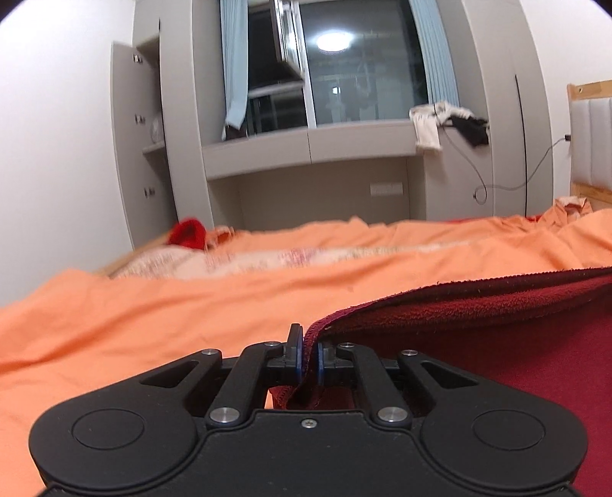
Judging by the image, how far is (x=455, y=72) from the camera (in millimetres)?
1654

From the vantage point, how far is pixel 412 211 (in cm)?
209.9

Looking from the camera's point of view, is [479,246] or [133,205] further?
[133,205]

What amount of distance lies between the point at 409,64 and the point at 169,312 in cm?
274.9

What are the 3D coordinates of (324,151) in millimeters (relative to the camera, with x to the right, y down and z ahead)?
(70, -685, 1635)

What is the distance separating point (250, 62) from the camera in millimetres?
1995

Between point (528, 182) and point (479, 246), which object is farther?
point (528, 182)

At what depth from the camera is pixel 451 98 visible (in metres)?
1.757

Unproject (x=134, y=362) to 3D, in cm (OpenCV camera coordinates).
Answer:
(-25.3, 13.8, 33.2)

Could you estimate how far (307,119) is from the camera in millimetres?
2193

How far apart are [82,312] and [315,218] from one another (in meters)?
2.032

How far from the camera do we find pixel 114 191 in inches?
60.34

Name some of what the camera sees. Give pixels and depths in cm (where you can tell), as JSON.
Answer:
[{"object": "orange bed cover", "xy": [152, 313], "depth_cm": 44.2}, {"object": "pale patterned cloth", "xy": [229, 260], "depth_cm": 86.4}, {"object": "window shelf", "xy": [306, 149]}, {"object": "dark red knitted garment", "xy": [477, 328]}]

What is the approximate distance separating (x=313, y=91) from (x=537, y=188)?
1978 millimetres

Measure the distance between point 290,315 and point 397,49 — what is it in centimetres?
271.9

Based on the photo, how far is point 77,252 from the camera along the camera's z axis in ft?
4.140

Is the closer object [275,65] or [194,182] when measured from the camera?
[194,182]

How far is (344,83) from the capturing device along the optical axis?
7.133 feet
